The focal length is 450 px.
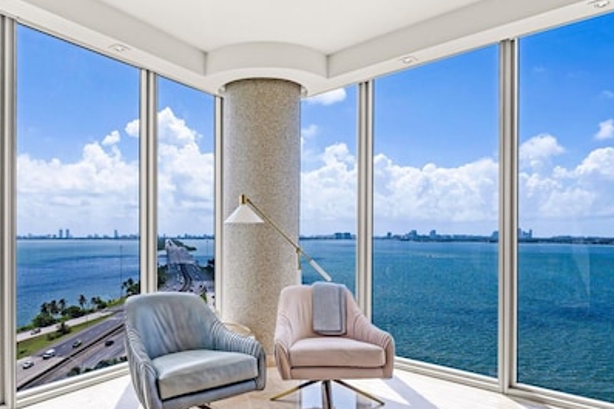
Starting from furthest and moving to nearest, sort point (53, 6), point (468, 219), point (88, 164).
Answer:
point (468, 219) > point (88, 164) > point (53, 6)

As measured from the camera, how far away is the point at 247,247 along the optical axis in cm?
432

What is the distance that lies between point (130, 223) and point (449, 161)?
9.89 ft

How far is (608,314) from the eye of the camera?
3723 mm

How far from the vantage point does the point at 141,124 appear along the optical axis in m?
3.96

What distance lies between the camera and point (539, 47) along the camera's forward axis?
384 cm

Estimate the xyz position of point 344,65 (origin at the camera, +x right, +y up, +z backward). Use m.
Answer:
(0.33, 1.30, -4.36)

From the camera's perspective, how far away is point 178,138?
4.32m

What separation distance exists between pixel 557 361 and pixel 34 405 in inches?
157

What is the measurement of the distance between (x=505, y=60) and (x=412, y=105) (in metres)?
0.95

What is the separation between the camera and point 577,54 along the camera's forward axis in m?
3.77

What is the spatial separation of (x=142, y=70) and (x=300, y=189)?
1881 millimetres

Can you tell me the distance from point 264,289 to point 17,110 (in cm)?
259

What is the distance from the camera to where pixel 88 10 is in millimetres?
3197

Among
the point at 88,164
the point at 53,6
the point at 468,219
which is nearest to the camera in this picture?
the point at 53,6

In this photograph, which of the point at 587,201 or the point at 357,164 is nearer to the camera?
the point at 587,201

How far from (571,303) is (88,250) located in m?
3.95

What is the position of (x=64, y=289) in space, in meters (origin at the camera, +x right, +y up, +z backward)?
(-2.01, -0.70, -3.44)

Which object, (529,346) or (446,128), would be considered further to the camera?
(446,128)

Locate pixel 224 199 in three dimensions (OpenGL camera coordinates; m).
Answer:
(-0.87, 0.04, -4.55)

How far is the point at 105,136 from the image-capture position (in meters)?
3.70

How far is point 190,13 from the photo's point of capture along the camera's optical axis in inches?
139

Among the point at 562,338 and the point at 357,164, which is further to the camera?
the point at 357,164
